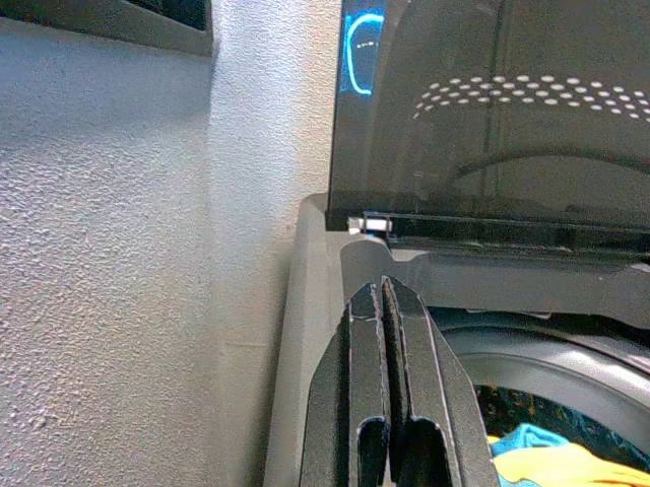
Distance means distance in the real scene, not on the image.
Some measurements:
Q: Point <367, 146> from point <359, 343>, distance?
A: About 33.6 centimetres apart.
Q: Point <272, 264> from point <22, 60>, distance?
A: About 46.0 centimetres apart.
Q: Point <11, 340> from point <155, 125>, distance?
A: About 20.9 centimetres apart.
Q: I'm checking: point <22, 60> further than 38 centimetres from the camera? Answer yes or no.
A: No
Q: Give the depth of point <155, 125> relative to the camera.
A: It's 33.6 centimetres away.
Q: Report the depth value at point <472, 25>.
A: Point <472, 25> sits about 36.7 centimetres away.
